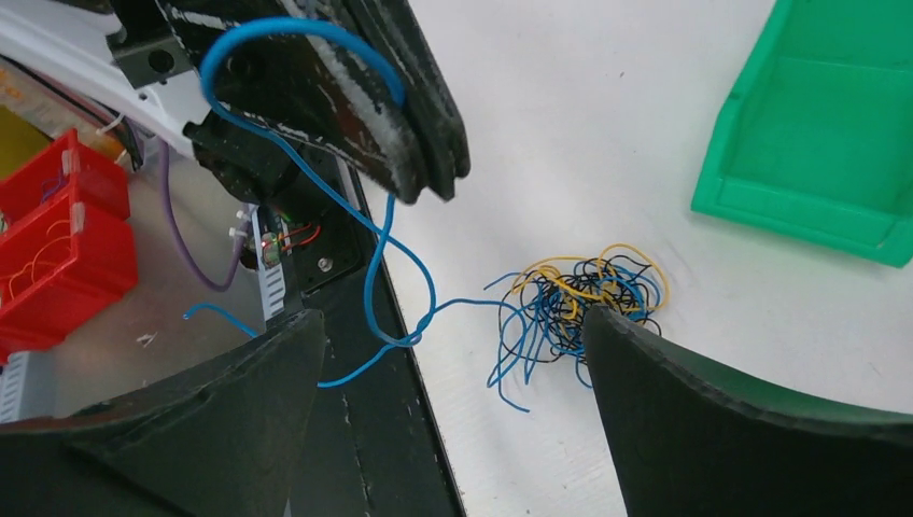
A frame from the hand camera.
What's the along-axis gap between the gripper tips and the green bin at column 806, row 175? ~178mm
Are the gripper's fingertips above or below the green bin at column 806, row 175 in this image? below
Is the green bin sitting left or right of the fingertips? right
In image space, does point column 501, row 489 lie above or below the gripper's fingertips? below
